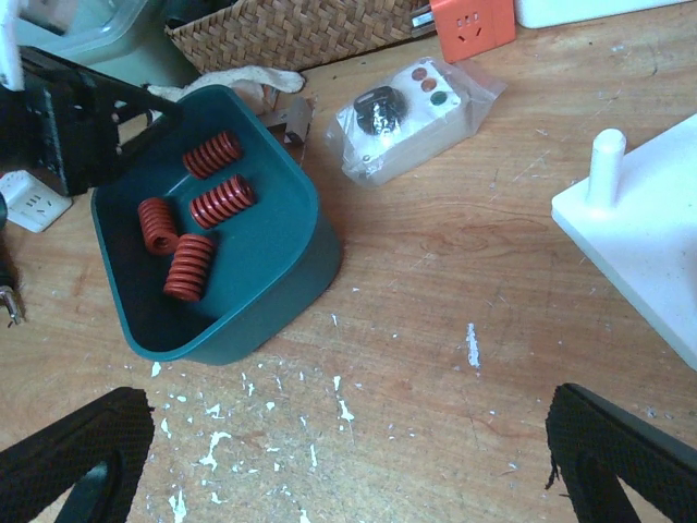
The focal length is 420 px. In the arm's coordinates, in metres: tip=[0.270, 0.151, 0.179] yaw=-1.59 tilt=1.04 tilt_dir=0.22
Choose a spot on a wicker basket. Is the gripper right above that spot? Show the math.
Wicker basket: pixel (296, 35)
Where the gripper would land: (467, 461)
Gap right in the picture ≈ -0.100 m
Gap up in the picture ≈ 0.362 m
Picture right, in the arm's axes = (cos(yaw), sin(yaw)) = (cos(-1.59), sin(-1.59)) = (-0.019, -1.000)
Picture up, in the arm's axes = (-sin(yaw), cos(yaw)) = (1.000, -0.019)
Move = gap right * picture right + gap up * picture up = -0.100 * (-0.019, -1.000) + 0.362 * (1.000, -0.019) = (0.364, 0.093) m
New position = tip + move = (0.270, 0.151) + (0.364, 0.093) = (0.634, 0.244) m
Length of the move = sqrt(0.364^2 + 0.093^2) = 0.376 m
Lined up (within 0.02 m)? 0.376 >= 0.02, so no
